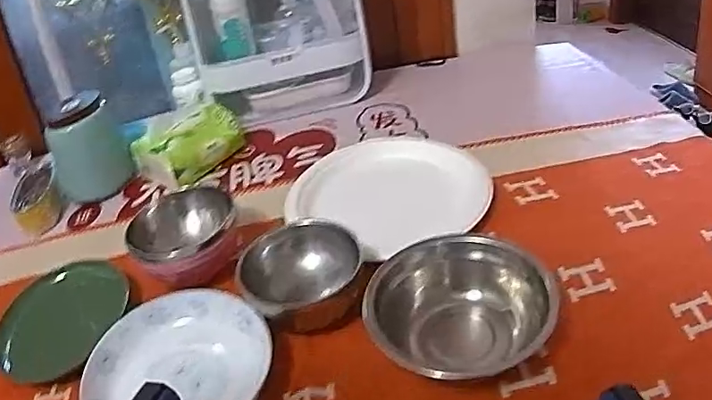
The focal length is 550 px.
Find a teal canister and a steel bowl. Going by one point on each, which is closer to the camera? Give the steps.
Teal canister: at (85, 142), depth: about 64.8 cm
Steel bowl: at (463, 307), depth: about 46.8 cm
Depths: 46.8 < 64.8
Closer to the camera: steel bowl
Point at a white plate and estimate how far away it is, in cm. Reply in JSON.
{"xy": [205, 344], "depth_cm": 46.5}
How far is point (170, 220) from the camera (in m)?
0.552
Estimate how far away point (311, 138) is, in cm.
75.5
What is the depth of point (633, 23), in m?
3.161
